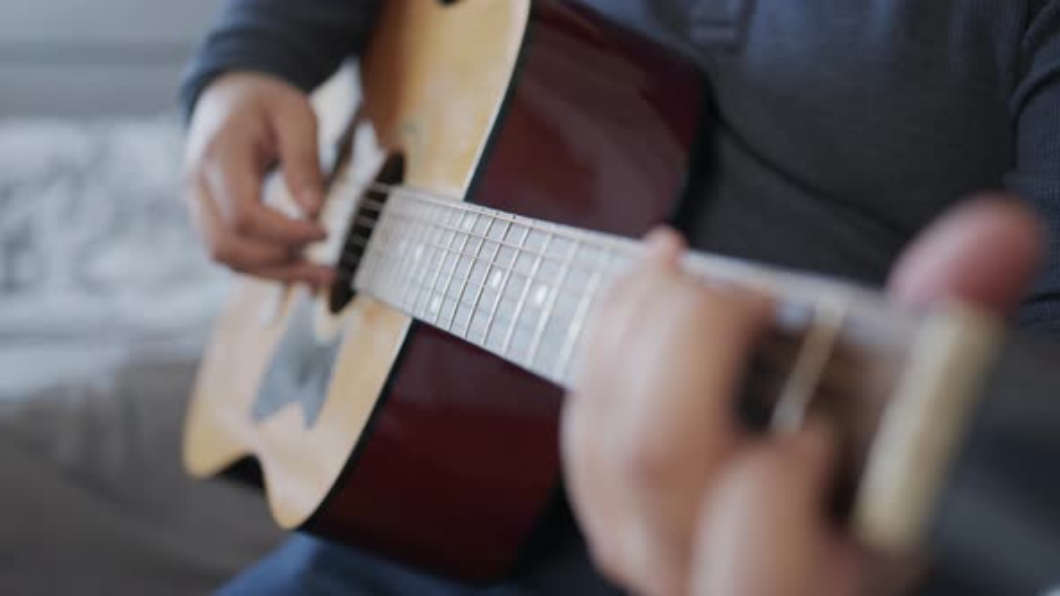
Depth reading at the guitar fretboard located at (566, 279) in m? 0.431 m.
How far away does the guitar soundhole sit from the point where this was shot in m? 0.718 m.
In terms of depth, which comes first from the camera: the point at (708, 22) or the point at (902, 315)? The point at (902, 315).
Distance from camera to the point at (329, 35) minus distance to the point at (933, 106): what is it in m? 0.287 m.
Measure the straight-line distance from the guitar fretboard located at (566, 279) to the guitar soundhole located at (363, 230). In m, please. 0.307 m.
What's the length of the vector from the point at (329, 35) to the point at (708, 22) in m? 0.310 m.
